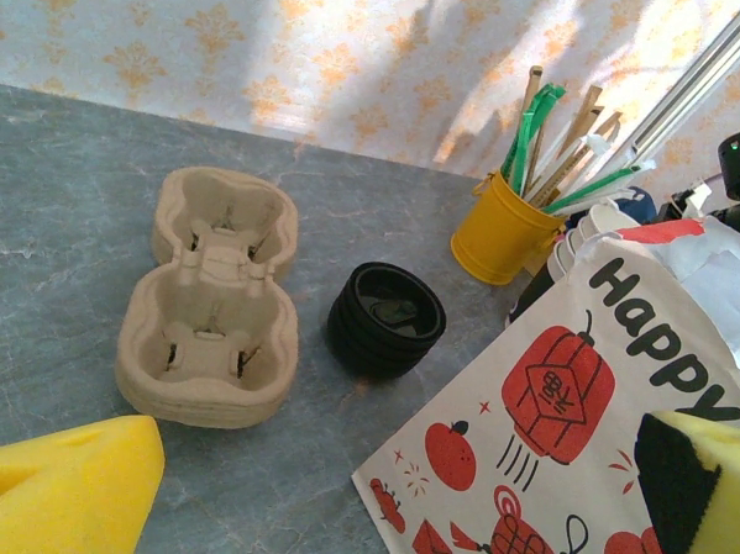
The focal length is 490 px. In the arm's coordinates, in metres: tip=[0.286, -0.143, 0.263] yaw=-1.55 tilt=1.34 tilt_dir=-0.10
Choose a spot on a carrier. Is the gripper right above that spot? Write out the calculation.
Carrier: at (209, 296)
Spot straight below the gripper: below the picture
Offset right in the picture ≈ -0.049 m
Offset up in the picture ≈ 0.186 m
Picture right, in the arm's axes = (cos(yaw), sin(yaw)) = (cos(-1.55), sin(-1.55)) = (0.021, -1.000)
Picture up, in the arm's axes = (-sin(yaw), cos(yaw)) = (1.000, 0.021)
Move = offset right · picture right + offset up · picture up = -0.049 · (0.021, -1.000) + 0.186 · (1.000, 0.021) = (0.185, 0.053) m
New position = tip + move = (0.286, -0.143) + (0.185, 0.053) = (0.471, -0.090) m
Distance to move = √(0.185² + 0.053²) = 0.192 m
Lined up (within 0.02 m)? 0.192 ≥ 0.02, so no
